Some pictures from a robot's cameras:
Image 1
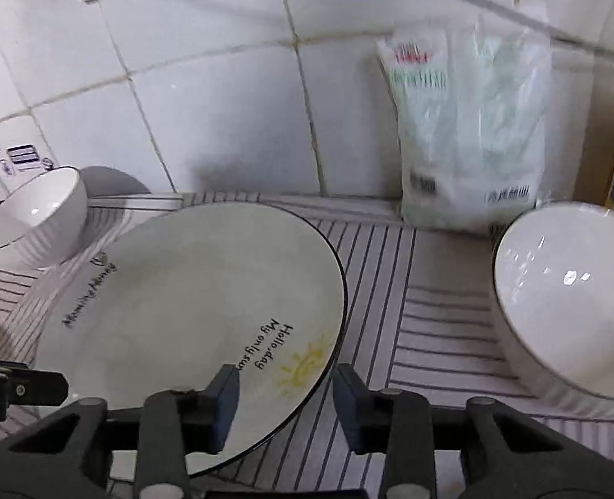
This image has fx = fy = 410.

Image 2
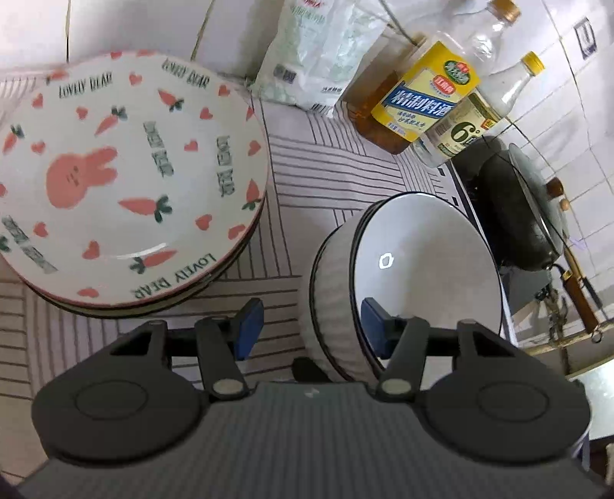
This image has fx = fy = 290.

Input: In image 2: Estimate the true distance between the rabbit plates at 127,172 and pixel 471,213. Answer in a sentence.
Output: Measured in 3D, the distance from the rabbit plates at 127,172 to pixel 471,213 is 18.7 inches.
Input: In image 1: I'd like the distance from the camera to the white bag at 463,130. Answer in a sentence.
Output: From where the picture was taken, the white bag at 463,130 is about 8.7 inches away.
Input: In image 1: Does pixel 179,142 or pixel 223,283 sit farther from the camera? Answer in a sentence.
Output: In terms of distance to the camera, between pixel 179,142 and pixel 223,283 the larger belongs to pixel 179,142.
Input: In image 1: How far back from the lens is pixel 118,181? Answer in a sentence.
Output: Seen from the camera, pixel 118,181 lies at a depth of 15.8 inches.
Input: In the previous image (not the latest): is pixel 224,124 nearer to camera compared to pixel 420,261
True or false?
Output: False
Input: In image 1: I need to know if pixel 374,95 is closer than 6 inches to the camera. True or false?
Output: False
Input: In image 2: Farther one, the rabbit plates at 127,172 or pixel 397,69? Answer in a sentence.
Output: Comparing pixel 397,69 and the rabbit plates at 127,172, the more distant object is pixel 397,69.
